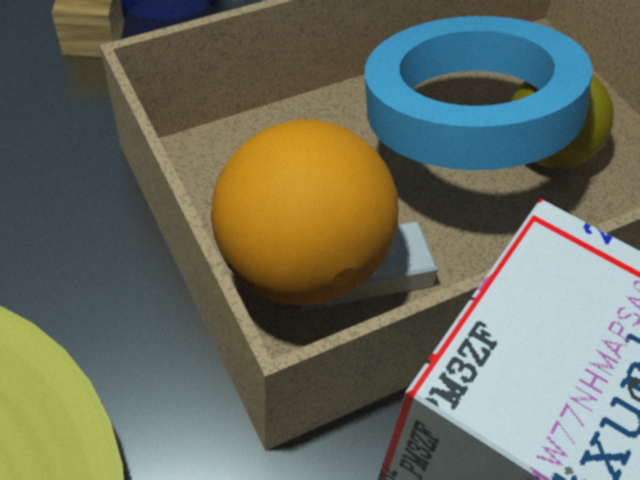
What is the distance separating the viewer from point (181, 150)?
46.4cm

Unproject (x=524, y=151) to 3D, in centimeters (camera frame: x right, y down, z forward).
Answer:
(9.4, -4.1, 37.5)

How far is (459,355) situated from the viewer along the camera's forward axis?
0.583 feet

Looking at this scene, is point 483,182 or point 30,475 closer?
point 30,475

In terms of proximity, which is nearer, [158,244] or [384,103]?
[384,103]

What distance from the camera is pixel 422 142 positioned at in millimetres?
381

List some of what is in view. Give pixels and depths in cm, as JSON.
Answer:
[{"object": "block", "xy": [87, 25], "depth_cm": 48.9}]

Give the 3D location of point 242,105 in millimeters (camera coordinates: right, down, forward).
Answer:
(-46, -79, 480)

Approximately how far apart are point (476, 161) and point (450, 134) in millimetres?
18

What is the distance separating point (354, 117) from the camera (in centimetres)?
48.7

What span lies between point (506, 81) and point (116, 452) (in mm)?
326

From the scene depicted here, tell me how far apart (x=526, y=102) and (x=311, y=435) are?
0.597 ft

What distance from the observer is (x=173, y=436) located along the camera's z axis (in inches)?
14.51

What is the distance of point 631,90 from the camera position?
0.50 meters

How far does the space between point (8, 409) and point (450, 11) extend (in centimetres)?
33.7

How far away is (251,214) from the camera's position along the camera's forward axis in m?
0.33

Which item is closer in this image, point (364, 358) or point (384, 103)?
point (364, 358)

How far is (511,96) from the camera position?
0.51 m
